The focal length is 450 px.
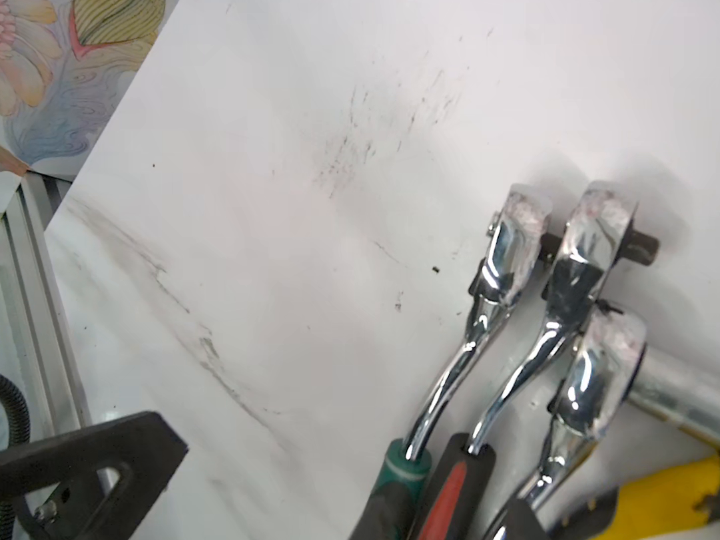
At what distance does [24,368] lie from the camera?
14.16 inches

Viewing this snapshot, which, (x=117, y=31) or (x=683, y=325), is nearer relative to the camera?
(x=683, y=325)

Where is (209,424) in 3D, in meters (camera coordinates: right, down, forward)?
(-0.070, 0.071, 0.235)

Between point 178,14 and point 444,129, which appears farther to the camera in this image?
point 178,14

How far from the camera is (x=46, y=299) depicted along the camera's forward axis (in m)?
0.354

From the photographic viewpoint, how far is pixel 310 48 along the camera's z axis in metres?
0.214

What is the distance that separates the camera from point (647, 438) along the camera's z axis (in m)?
0.114

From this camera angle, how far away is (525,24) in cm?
14.7

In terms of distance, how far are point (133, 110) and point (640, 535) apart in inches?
12.91

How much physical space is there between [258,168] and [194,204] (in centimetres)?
4.9

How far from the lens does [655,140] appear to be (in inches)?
4.67

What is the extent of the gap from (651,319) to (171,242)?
9.43 inches

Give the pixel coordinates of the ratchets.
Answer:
(519, 365)

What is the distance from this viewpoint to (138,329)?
281 millimetres

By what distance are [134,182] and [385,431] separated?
21.7 cm

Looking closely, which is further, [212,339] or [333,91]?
[212,339]

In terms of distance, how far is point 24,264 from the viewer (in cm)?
38.4

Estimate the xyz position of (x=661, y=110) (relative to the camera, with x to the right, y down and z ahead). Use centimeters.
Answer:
(8.9, -4.4, 11.8)
